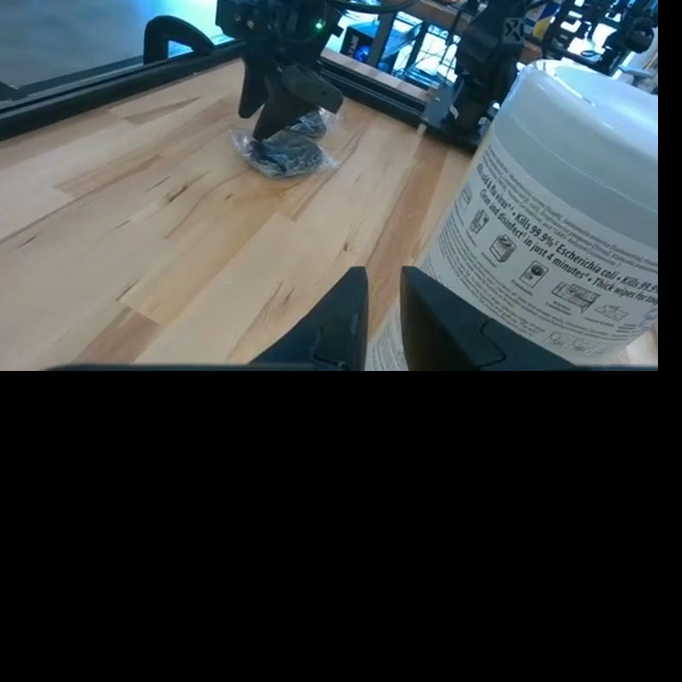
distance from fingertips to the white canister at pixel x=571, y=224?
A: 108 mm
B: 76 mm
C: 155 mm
B: 76 mm

